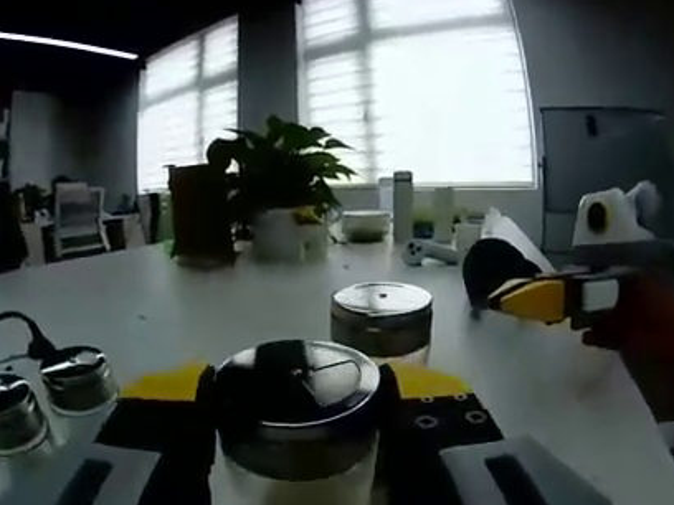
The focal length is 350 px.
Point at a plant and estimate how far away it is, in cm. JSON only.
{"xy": [286, 167], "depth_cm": 86.7}
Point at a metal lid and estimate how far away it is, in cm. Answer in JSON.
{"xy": [294, 398], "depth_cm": 8.8}
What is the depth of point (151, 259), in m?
0.907
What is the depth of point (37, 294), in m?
0.527
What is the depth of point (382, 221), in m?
1.124
